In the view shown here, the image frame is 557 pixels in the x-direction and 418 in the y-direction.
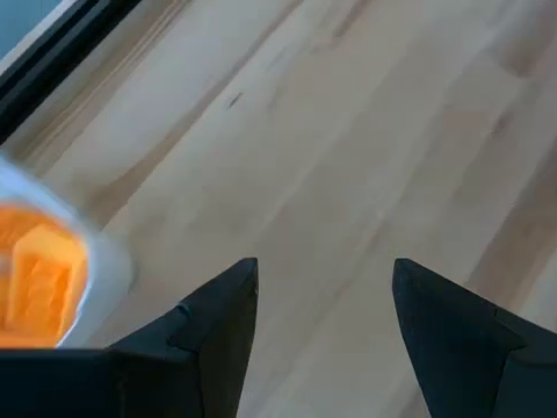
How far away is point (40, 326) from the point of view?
0.22m

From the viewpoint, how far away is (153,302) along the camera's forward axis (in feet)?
0.83

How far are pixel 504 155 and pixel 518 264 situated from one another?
0.08 m

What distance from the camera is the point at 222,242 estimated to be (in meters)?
0.26

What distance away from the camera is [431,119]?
0.911 feet

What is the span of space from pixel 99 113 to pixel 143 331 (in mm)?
251

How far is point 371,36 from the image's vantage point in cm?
28.9

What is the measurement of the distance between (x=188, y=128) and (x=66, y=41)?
0.332 feet

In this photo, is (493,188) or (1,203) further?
(493,188)

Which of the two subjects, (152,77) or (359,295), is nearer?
(359,295)

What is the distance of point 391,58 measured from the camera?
0.29 m

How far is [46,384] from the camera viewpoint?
36mm

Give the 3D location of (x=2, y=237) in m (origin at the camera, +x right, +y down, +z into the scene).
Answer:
(-0.167, 0.017, 0.235)

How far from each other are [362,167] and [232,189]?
0.09 meters

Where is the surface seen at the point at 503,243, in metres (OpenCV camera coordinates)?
(0.163, 0.025, 0.262)

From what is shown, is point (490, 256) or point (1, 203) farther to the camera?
point (490, 256)

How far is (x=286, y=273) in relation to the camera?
0.26 meters
